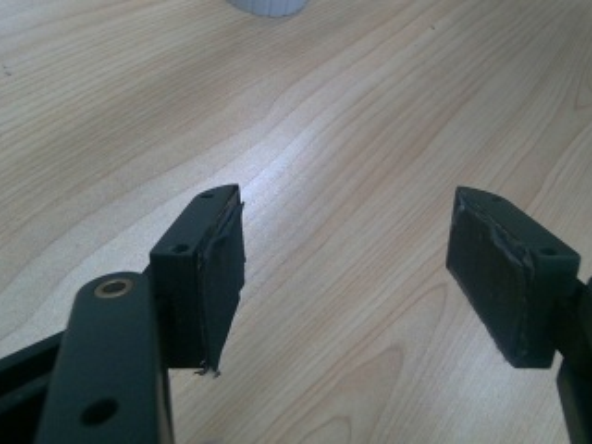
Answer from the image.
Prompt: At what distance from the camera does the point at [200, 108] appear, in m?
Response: About 0.201 m from the camera.

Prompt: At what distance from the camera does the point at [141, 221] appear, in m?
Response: About 0.173 m from the camera.

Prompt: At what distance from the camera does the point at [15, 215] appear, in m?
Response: About 0.164 m from the camera.

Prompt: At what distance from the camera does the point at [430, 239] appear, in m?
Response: About 0.198 m from the camera.

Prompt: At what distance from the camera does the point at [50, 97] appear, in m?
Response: About 0.187 m from the camera.

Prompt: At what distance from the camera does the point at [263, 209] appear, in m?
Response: About 0.186 m from the camera.

